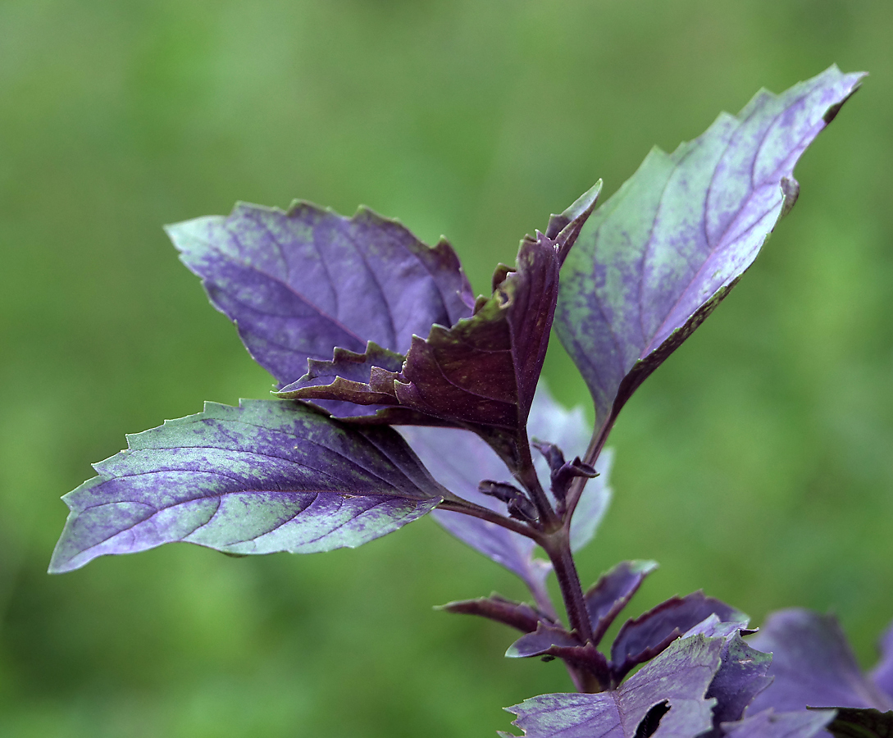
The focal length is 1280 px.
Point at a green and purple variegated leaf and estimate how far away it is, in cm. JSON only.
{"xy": [248, 486], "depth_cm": 16.3}
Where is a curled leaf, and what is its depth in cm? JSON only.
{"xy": [321, 281], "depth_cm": 20.0}
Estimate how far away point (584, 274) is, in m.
0.198
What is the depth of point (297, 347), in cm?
19.5
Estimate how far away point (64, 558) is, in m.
0.149
